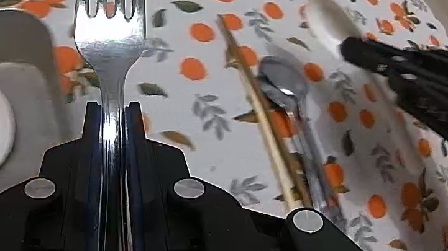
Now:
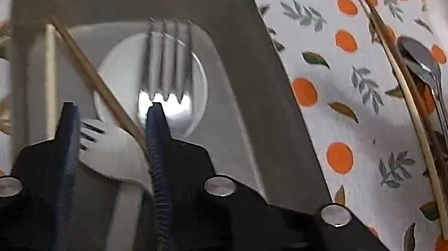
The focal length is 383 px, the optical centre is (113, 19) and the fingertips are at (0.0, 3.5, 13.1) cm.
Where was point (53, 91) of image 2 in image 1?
out of view
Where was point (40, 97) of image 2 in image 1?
out of view
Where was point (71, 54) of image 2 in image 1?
out of view
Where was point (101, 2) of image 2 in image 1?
out of view
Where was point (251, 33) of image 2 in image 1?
[57, 77]
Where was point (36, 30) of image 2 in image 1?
out of view
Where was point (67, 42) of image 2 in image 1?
out of view
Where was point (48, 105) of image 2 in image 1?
out of view
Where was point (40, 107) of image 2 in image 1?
out of view
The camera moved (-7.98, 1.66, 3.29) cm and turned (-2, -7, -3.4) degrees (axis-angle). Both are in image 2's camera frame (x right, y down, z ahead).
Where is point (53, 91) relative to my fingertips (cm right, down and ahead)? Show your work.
In image 1: out of view, so can't triangulate
Depth ≈ 19.9 cm
Right of the camera = (x − centre x) × depth ÷ focal length = (53 − 113) × 19.9 ÷ 383 = -3.1 cm
Down from the camera = (y − centre y) × depth ÷ focal length = (91 − 19) × 19.9 ÷ 383 = 3.7 cm
From the fingertips = (right, down, depth) − fingertips = (-3.1, 3.7, 19.9) − (0.0, 3.5, 13.1) = (-3.1, 0.2, 6.8) cm
Would closing now pinch that exact spot? no
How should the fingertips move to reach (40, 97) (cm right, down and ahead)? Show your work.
In image 1: out of view, so can't triangulate
Depth ≈ 19.6 cm
Right of the camera ≈ -3.9 cm
Down from the camera ≈ 4.1 cm
From the fingertips = (right, down, depth) − fingertips = (-3.9, 4.1, 19.6) − (0.0, 3.5, 13.1) = (-3.9, 0.6, 6.5) cm
Would closing now pinch that exact spot? no
